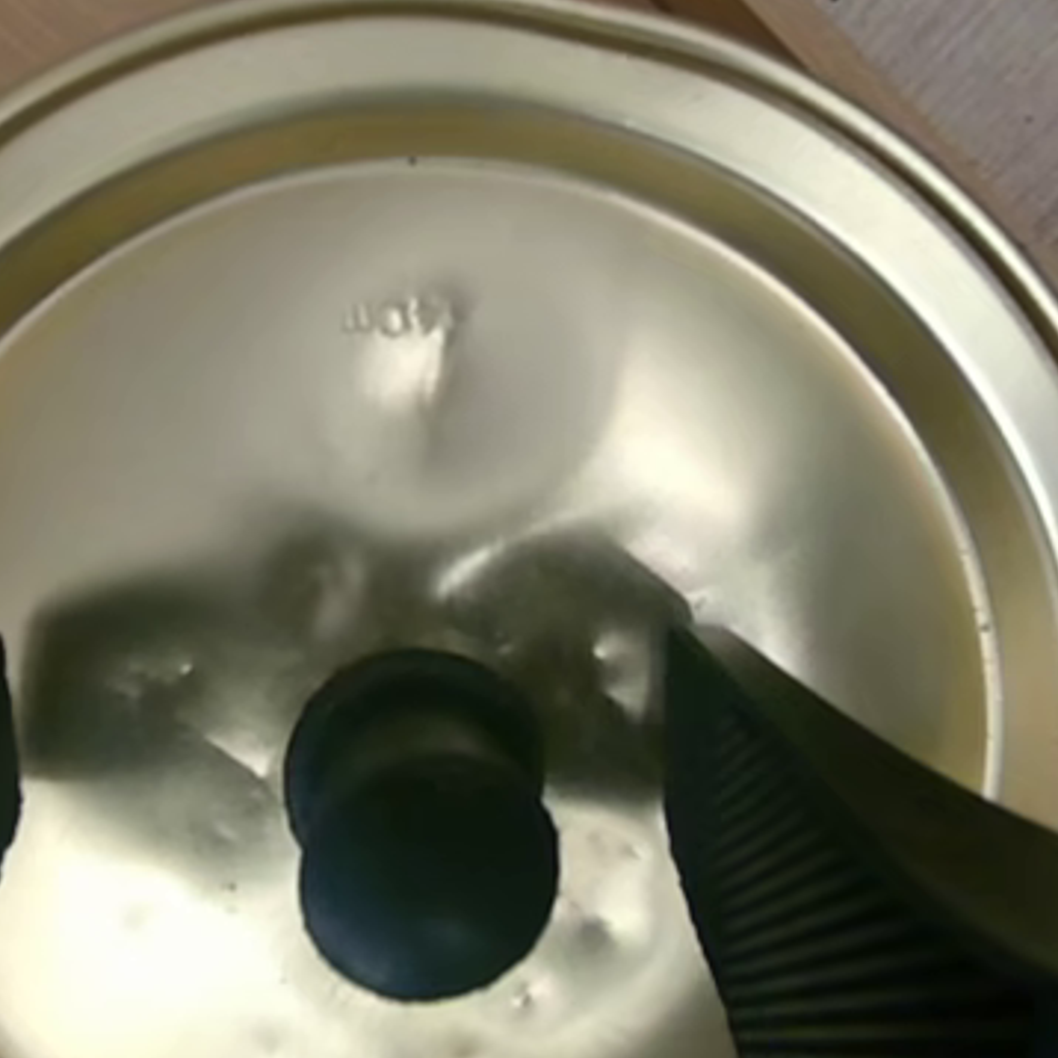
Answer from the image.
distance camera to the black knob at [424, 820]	98 mm.
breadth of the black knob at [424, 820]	22 mm.
